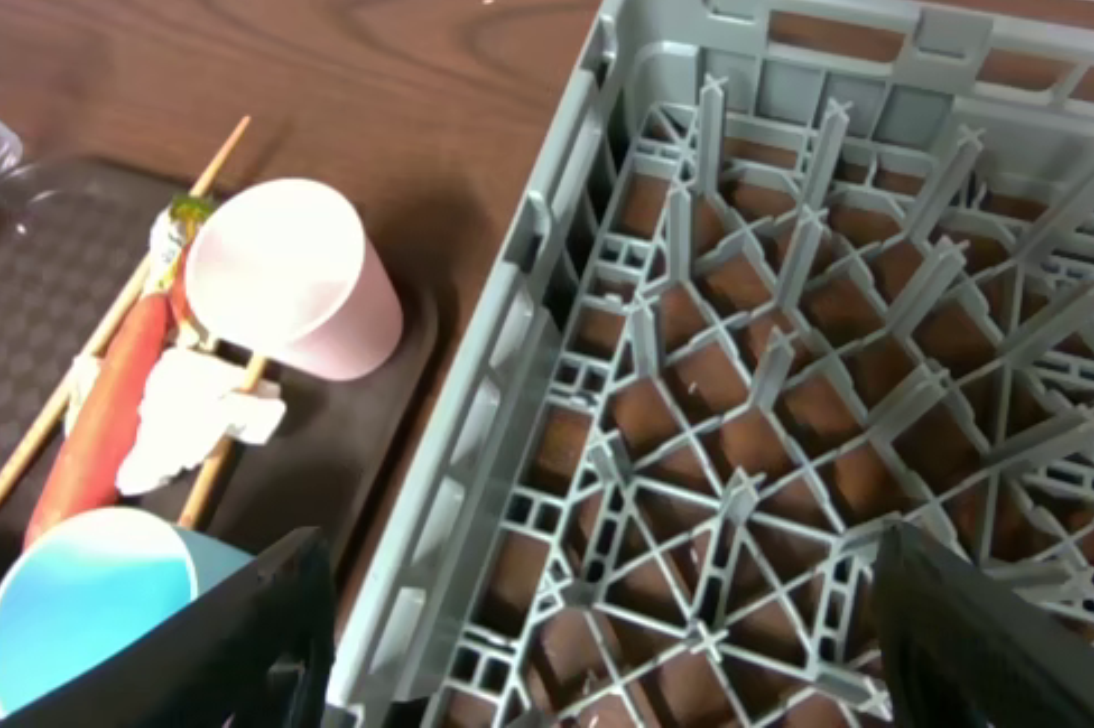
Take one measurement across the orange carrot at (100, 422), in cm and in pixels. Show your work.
True size ≈ 2.9 cm
Endpoints: (79, 413), (135, 438)
Apparent size = √((135 − 79)² + (438 − 413)²) = 61 px
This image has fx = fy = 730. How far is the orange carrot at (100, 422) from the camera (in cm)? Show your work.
Depth = focal length × true size / apparent size = 730 × 2.9 / 61 = 34.7 cm
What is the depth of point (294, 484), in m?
0.35
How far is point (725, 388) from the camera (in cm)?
34.8
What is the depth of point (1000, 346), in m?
0.33
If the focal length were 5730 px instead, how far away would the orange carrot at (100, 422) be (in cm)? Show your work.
Depth = focal length × true size / apparent size = 5730 × 2.9 / 61 = 272.4 cm
